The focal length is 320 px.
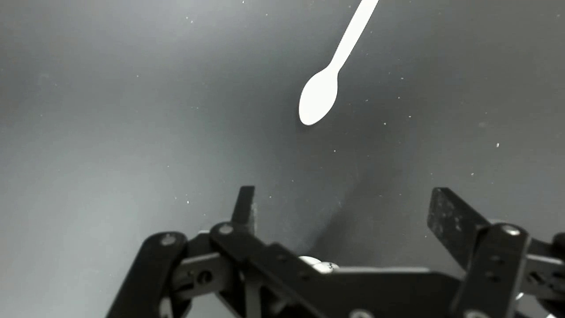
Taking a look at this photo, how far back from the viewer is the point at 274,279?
0.084 m

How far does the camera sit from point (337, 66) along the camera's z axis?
30.1cm

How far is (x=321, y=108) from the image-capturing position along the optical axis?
1.005 ft

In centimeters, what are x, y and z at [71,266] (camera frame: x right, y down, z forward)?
(-23.0, 11.4, 35.1)

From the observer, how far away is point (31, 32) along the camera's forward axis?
0.902ft

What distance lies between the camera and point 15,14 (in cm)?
27.0

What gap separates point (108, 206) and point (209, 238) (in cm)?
26.8

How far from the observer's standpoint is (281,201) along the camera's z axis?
0.345 meters

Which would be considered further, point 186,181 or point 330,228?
point 330,228

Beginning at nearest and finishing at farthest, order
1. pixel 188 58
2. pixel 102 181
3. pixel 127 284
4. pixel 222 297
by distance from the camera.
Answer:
1. pixel 127 284
2. pixel 222 297
3. pixel 188 58
4. pixel 102 181

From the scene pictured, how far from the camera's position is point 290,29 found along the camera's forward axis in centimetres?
28.9

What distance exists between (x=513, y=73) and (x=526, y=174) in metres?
0.116

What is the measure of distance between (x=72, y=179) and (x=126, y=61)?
132mm

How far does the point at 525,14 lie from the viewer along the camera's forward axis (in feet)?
0.994

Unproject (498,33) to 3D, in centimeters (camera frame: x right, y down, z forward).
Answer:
(20.2, -12.0, 30.6)

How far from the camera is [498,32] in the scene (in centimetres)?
30.6

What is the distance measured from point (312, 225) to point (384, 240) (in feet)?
0.287

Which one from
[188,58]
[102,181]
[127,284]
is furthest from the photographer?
[102,181]

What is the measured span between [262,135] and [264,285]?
23.6 centimetres

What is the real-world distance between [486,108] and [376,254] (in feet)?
0.642

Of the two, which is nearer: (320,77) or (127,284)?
(127,284)

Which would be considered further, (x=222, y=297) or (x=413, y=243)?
(x=413, y=243)

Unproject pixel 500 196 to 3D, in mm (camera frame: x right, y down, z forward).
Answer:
(245, 40, 366)
